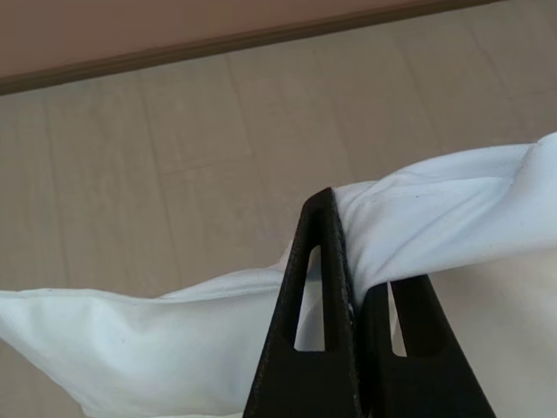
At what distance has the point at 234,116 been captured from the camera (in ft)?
3.374

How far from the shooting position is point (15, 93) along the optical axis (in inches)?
40.69

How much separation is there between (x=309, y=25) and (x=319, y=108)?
0.175 m

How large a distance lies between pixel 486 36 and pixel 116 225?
2.986ft

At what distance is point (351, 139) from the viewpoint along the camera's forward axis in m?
1.002

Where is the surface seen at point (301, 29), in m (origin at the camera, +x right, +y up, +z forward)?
(0.050, 0.381, 1.035)

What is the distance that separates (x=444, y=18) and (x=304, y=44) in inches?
13.19

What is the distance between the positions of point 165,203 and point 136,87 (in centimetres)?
27.8

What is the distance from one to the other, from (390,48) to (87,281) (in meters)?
0.803

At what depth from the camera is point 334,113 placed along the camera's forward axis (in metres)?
1.025

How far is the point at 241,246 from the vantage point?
932 mm

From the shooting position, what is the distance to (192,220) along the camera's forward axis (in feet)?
3.108

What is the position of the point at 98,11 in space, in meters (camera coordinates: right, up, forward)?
(-0.323, 0.355, 0.892)

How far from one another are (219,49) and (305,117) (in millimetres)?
234

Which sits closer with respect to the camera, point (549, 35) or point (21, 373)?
point (21, 373)

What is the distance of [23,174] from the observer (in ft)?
3.218

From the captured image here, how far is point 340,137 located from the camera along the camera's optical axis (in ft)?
3.294

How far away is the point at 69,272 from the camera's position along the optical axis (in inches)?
35.70

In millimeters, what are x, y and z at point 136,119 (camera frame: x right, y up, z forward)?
(-295, 185, 1026)
